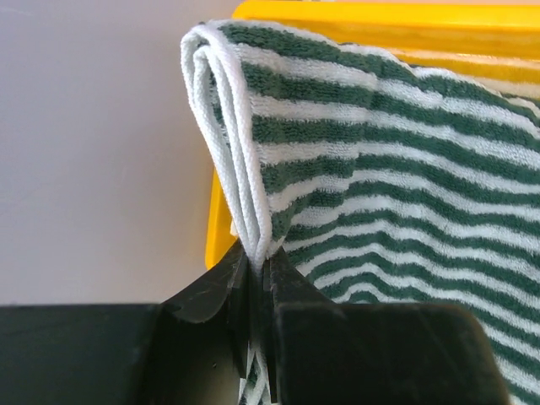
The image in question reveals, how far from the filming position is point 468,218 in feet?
0.754

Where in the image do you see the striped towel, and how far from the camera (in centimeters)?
[380, 194], 22.7 centimeters

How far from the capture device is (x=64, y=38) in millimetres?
176

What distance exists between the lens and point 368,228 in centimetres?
23.4

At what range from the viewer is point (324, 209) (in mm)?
196

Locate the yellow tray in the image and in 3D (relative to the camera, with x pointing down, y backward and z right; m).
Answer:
(218, 237), at (0.028, -0.302, -0.050)

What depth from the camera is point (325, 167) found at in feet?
0.590

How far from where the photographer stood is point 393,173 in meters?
0.223

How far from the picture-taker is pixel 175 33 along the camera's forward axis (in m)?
0.228

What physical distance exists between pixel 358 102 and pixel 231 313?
0.470 feet

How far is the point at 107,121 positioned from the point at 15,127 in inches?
1.98

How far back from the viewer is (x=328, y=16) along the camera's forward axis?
0.219 m

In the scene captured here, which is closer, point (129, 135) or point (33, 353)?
point (33, 353)

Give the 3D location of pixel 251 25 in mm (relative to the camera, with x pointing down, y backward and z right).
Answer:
(-68, -124, -8)

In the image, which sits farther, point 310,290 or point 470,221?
point 470,221

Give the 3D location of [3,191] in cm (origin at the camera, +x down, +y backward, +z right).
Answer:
(-0.8, -17.7, -14.6)

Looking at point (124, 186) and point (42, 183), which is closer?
point (42, 183)

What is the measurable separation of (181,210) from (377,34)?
0.204 m

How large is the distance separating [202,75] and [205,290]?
7.4cm
